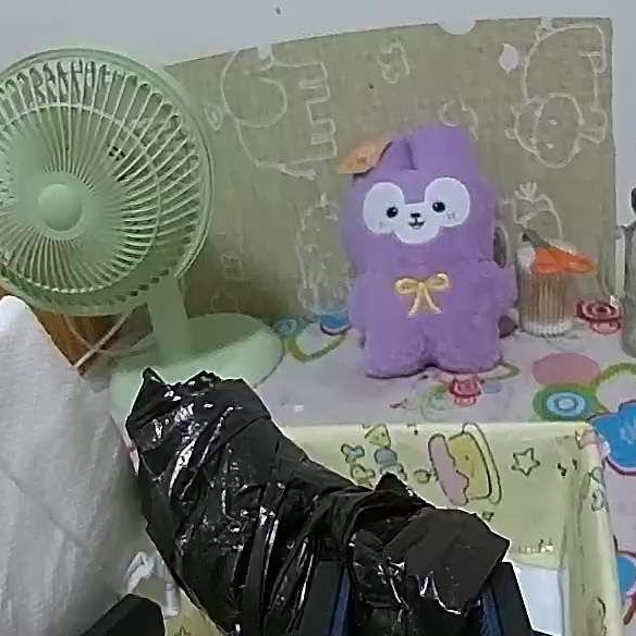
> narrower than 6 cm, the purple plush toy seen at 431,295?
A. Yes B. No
B. No
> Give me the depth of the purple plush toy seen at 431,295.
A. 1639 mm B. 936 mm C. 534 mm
C. 534 mm
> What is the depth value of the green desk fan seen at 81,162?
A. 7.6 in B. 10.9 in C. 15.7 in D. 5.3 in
C. 15.7 in
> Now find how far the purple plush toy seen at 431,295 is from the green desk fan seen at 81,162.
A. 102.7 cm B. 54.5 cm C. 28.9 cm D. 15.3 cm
C. 28.9 cm
